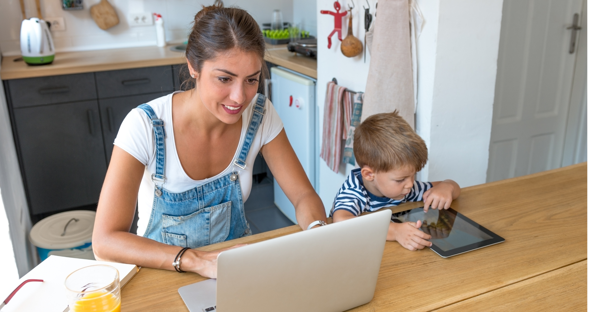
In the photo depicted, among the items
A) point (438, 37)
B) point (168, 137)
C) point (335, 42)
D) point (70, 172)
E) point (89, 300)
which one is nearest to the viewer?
point (89, 300)

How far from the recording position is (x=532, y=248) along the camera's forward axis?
104 cm

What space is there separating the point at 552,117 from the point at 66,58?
281 cm

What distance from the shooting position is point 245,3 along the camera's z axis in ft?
11.2

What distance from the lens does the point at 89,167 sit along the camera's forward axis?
2.82m

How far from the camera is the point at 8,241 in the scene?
1695 millimetres

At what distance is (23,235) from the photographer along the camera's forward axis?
217cm

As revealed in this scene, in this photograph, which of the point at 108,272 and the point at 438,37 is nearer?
the point at 108,272

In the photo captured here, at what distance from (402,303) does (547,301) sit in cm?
26

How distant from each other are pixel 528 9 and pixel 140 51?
7.36 feet

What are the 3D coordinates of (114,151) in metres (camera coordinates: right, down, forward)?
(-0.43, -0.01, 1.14)

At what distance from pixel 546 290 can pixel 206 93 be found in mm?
827

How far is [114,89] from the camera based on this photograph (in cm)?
272

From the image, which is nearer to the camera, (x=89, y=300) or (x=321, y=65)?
(x=89, y=300)

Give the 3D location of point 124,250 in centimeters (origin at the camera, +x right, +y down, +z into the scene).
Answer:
(-35, 20, 99)

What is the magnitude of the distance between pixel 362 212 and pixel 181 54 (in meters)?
1.95

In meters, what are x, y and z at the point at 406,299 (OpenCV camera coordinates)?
(0.20, 0.26, 0.87)

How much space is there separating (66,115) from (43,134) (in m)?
0.15

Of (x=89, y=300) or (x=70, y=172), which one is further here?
(x=70, y=172)

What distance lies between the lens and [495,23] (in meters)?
1.79

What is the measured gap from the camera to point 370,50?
1.92m

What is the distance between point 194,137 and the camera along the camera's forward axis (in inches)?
50.5

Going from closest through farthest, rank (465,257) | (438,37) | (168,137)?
(465,257)
(168,137)
(438,37)
